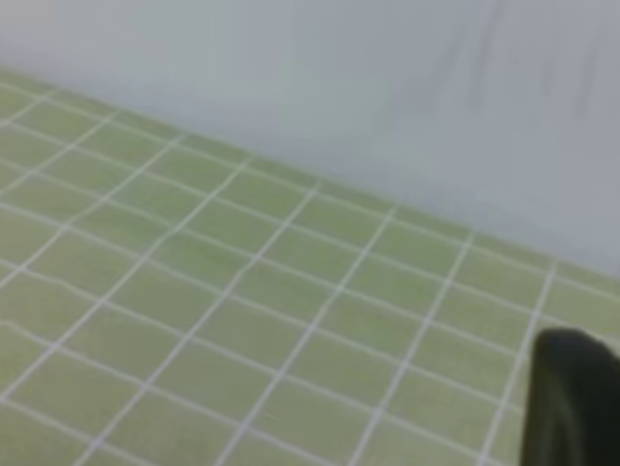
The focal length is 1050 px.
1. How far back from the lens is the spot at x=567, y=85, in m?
0.571 m.
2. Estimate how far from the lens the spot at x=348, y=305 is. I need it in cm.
53.9 cm.
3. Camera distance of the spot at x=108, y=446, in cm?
42.7 cm.
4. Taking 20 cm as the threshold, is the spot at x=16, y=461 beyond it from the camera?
Yes.
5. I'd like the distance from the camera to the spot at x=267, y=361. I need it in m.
0.490 m.
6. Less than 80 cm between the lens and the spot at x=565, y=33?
Yes.
